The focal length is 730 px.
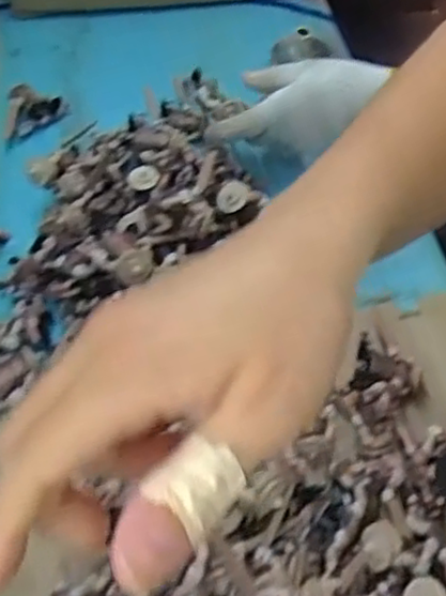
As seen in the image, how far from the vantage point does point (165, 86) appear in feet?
3.15

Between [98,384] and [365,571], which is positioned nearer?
[98,384]

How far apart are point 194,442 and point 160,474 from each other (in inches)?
0.48

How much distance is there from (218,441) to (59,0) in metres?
0.81

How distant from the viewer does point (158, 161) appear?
71.2 cm

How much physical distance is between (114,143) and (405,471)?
42.0cm

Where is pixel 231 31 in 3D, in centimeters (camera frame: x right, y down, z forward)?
(1.0, -35.9, 94.1)

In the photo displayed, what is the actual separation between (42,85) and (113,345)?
0.73m

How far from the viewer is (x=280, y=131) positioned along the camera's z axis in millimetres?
692

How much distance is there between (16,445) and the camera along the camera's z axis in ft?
0.76

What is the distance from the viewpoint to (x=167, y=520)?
0.663ft

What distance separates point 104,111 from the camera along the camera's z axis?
919mm

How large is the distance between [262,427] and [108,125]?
770mm

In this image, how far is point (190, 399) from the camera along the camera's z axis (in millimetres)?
219

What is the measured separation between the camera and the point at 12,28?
89.5cm

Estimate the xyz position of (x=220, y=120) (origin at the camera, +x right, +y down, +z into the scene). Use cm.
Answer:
(-0.2, -17.5, 69.8)

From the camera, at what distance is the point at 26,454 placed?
22.8 centimetres

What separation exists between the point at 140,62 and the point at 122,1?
79 mm

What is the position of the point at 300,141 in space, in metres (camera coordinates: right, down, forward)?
(0.076, -0.156, 0.703)
